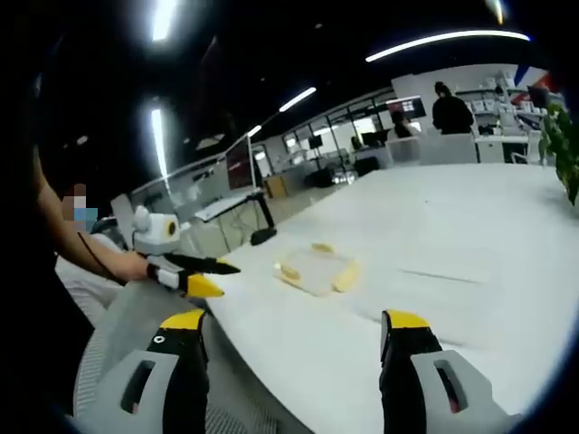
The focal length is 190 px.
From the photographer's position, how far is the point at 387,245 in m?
0.37

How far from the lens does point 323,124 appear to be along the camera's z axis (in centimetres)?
511.2

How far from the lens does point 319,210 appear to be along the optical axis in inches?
30.06

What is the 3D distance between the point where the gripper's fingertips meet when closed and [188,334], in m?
0.08

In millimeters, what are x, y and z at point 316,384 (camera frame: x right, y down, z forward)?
(26, 182, 156)

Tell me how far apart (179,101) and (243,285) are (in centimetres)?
322.1

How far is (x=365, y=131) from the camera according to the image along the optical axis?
482.7cm

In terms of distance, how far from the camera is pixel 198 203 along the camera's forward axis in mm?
5140

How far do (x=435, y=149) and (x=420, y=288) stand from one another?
1296mm

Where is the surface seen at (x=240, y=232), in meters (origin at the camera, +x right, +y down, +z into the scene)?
(-0.327, 0.065, 1.161)

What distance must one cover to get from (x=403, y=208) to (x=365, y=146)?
435.1cm

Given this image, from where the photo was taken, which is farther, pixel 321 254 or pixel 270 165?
pixel 270 165

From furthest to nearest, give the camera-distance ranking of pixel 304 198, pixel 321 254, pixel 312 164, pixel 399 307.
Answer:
pixel 312 164, pixel 304 198, pixel 321 254, pixel 399 307

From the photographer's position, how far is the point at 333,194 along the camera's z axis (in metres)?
0.92

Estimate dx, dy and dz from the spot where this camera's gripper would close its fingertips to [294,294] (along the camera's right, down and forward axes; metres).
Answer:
(-0.008, 0.076, 0.204)

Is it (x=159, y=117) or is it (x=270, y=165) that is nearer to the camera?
(x=159, y=117)

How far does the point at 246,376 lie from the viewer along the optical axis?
19.6 cm

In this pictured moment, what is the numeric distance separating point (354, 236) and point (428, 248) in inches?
7.62

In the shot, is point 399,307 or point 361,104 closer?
point 399,307

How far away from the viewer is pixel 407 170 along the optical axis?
3.015ft

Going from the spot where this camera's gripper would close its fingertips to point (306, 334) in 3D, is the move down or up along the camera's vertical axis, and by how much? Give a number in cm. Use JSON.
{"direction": "down", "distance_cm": 10.2}

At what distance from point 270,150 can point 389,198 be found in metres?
5.48

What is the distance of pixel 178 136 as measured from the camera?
11.024 feet

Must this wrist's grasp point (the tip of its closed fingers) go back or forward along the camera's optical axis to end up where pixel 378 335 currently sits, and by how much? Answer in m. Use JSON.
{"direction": "forward", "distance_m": 0.063}

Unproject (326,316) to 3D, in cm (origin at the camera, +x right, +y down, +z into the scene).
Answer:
(5.0, 13.9, 25.8)

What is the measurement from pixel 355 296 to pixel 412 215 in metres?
0.30

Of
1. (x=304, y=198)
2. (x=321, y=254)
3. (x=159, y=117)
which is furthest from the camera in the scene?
(x=304, y=198)
